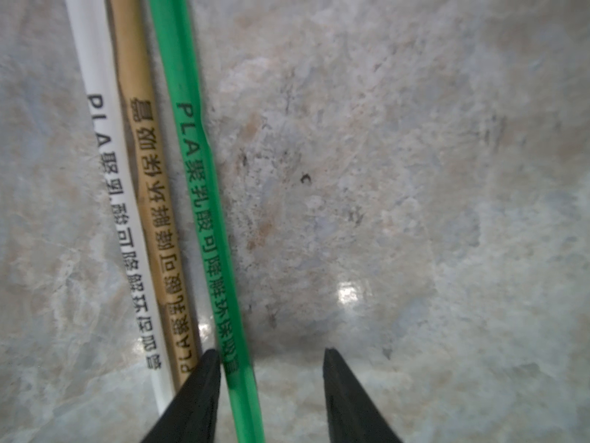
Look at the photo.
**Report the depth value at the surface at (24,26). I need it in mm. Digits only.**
71

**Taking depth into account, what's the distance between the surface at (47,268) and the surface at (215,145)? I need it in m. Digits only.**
0.077

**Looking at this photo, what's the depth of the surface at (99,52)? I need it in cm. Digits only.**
7.3

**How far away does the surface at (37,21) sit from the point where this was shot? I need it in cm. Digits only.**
7.1

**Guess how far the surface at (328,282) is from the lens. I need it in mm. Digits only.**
94

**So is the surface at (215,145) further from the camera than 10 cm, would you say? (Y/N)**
N.

